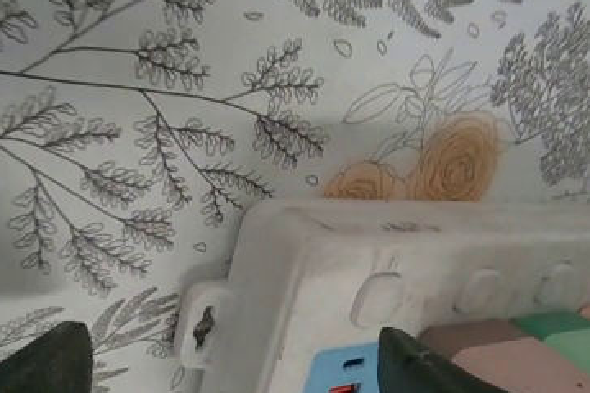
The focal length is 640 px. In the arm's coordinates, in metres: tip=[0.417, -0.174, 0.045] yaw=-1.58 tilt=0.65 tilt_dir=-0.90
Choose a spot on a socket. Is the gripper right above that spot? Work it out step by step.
Socket: pixel (446, 256)
Where the gripper would land: (171, 278)
Error right in the picture ≈ 0.070 m
Error up in the picture ≈ 0.003 m
Picture right, in the arm's axes = (cos(yaw), sin(yaw)) = (cos(-1.58), sin(-1.58)) = (-0.009, -1.000)
Picture up, in the arm's axes = (-sin(yaw), cos(yaw)) = (1.000, -0.009)
Move = error right × picture right + error up × picture up = 0.070 × (-0.009, -1.000) + 0.003 × (1.000, -0.009) = (0.002, -0.070) m
Target = tip + move = (0.417, -0.174) + (0.002, -0.070) = (0.419, -0.244) m
Length of the move = √(0.002² + (-0.070)²) = 0.070 m
Lined up (within 0.02 m)? 0.070 ≥ 0.02, so no
